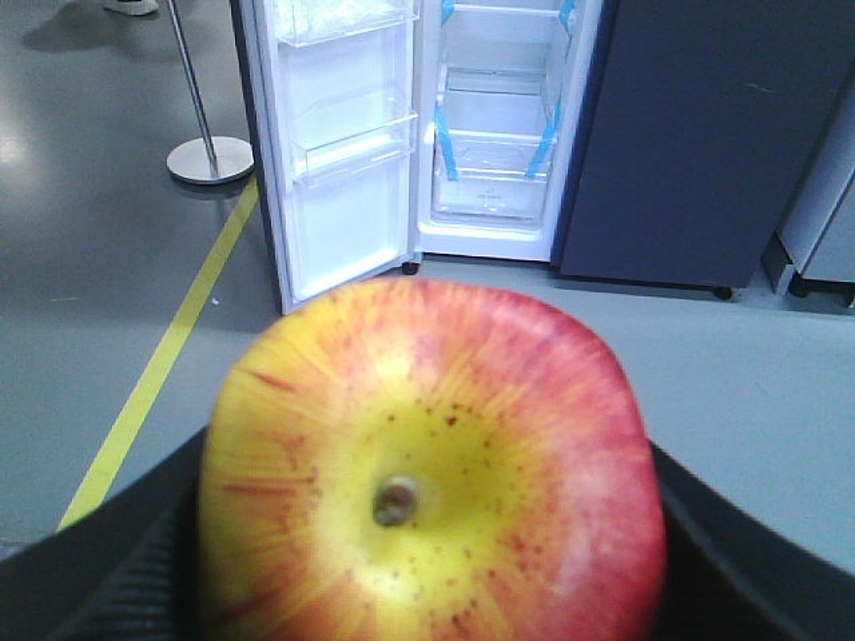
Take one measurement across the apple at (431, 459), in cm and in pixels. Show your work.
True size ≈ 5.9 cm
Edges: (203, 459), (651, 459)
Size in pixels = 651 - 203 = 448 px
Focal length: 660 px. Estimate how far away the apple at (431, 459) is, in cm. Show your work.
Distance = focal length × true size / size in pixels = 660 × 5.9 / 448 = 8.7 cm
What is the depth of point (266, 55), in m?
1.140
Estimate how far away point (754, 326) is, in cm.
165.8
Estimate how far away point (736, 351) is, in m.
1.586
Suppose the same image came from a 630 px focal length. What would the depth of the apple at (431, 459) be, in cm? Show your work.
Distance = focal length × true size / size in pixels = 630 × 5.9 / 448 = 8.3 cm
